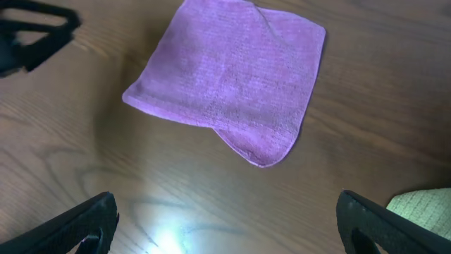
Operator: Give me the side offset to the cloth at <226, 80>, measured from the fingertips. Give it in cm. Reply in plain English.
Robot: Measured left/right from the fingertips, the cloth at <226, 80> sits 0.3 centimeters right.
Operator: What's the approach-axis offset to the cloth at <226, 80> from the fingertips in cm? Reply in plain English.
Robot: The forward offset of the cloth at <226, 80> from the gripper's fingertips along the tool axis is 31.7 centimeters.
